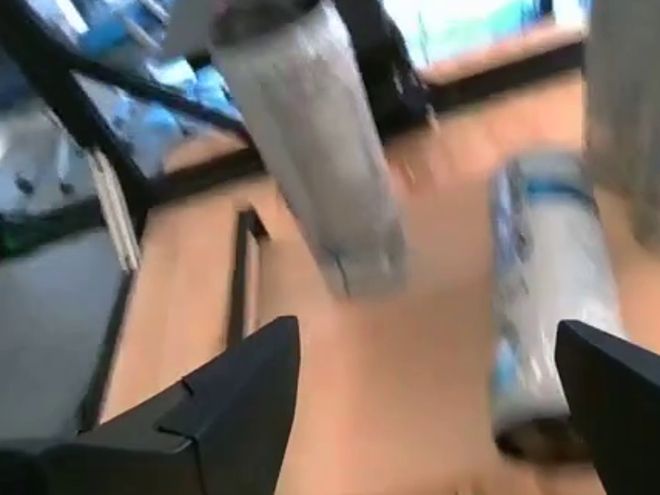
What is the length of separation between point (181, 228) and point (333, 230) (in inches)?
18.99

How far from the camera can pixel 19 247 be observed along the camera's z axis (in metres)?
0.783

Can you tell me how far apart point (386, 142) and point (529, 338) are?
21.02 inches

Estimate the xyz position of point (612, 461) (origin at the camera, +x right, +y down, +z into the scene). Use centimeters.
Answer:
(4.8, 3.7, 7.9)

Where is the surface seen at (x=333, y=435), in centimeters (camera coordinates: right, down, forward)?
(0.3, 9.3, 24.6)

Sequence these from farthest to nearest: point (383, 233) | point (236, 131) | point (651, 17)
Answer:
1. point (236, 131)
2. point (383, 233)
3. point (651, 17)

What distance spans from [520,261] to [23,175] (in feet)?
12.065

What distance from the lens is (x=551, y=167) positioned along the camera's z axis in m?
0.249

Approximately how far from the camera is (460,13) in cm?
284.1

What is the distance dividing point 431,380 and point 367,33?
47.3 centimetres

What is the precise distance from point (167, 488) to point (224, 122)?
0.649 m

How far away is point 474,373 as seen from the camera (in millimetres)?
242

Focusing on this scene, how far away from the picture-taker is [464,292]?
0.280 m

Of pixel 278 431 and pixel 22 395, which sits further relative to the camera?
pixel 22 395

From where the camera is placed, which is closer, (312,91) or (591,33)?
(312,91)

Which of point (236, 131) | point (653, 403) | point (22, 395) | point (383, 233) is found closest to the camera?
point (653, 403)

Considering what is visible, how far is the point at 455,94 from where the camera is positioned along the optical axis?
70.0 cm

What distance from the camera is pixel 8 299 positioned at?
2387 mm

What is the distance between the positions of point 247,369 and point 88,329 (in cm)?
59.1

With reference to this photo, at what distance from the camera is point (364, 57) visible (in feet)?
2.023

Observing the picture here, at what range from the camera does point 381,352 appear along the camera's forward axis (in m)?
0.271

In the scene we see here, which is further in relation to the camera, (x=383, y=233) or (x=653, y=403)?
(x=383, y=233)

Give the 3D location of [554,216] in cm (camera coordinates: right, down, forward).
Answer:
(10.5, -1.4, 22.2)
